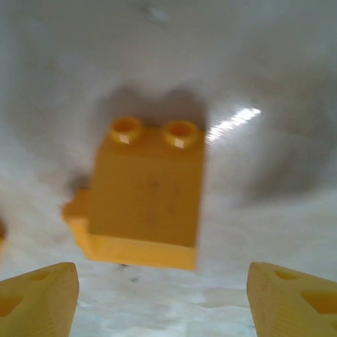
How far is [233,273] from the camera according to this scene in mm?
140

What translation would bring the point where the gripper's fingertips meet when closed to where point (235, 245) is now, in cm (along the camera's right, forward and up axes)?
(3.2, 3.1, 0.2)

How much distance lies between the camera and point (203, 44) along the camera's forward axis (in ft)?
0.226

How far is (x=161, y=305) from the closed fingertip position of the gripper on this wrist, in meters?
0.104

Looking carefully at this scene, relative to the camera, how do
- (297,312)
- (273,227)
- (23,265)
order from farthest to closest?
(23,265) > (273,227) > (297,312)

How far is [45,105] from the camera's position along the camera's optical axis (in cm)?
8.9

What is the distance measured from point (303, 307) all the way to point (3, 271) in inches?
7.73

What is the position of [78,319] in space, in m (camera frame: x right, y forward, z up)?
(-0.077, 0.229, -0.128)

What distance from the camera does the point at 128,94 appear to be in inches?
3.20

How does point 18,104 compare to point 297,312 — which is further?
point 18,104

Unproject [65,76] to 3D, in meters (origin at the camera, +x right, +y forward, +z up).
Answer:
(-0.030, 0.080, 0.027)

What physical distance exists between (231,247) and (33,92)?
0.327 ft

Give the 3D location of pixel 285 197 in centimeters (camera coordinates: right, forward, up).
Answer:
(4.2, 9.9, -1.0)

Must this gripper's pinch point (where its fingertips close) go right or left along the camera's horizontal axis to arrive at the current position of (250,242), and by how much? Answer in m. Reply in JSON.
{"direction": "right", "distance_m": 0.037}

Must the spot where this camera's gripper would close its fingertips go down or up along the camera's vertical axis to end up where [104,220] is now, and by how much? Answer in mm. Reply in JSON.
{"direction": "up", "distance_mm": 22}

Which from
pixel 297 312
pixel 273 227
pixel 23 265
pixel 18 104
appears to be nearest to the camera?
pixel 297 312

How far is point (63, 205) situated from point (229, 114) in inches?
3.34

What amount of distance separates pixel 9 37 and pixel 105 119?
0.112 feet

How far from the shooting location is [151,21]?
6.7 cm

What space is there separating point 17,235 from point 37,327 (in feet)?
0.326

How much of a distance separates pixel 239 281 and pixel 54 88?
4.92 inches

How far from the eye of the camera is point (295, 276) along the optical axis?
0.259 feet

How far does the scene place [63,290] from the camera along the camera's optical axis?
8.0cm

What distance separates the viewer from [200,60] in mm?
72

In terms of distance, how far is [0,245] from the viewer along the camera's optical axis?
0.454 ft

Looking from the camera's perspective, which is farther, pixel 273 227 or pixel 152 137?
pixel 273 227

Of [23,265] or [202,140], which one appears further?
[23,265]
